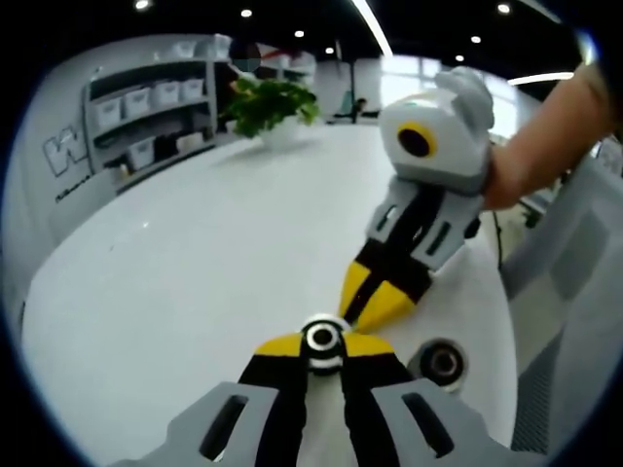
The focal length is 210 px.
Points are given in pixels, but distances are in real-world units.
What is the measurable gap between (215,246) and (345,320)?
0.607 feet

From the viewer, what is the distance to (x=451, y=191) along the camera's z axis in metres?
0.122

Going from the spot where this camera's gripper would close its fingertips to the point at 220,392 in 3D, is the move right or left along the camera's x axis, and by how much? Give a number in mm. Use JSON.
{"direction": "left", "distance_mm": 38}

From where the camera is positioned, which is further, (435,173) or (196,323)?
(196,323)

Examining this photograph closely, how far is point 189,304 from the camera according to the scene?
0.539ft

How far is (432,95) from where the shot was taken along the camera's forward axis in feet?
0.292

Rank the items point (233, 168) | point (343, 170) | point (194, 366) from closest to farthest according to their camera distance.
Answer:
point (194, 366) → point (343, 170) → point (233, 168)

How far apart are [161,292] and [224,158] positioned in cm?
68.8

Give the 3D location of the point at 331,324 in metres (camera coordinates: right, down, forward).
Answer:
(0.008, 0.056, 0.127)

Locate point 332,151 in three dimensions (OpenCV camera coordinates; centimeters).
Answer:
(4.3, -28.6, 63.1)

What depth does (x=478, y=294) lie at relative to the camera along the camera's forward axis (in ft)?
0.502

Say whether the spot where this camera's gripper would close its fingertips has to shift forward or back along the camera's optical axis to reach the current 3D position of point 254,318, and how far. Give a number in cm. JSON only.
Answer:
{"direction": "forward", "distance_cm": 3.9}

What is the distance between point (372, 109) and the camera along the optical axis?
3.969 meters

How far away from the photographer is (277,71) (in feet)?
7.937

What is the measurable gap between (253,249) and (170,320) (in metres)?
0.123

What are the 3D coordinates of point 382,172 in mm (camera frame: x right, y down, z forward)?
(140, -149, 432)

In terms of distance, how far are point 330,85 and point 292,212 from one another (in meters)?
5.020

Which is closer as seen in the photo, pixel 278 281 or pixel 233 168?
pixel 278 281

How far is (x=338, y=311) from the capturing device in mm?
158

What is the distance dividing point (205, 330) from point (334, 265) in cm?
13.6

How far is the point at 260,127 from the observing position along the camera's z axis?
2.067 feet

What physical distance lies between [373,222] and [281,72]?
11.693ft

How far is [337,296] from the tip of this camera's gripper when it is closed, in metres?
0.058

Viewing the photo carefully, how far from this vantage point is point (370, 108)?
3970 millimetres

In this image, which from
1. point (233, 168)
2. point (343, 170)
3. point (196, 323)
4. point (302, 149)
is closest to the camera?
point (196, 323)

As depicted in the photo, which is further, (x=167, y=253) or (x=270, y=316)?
(x=167, y=253)

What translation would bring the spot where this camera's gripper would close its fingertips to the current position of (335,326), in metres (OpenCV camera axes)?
(0.007, -0.002, 0.009)
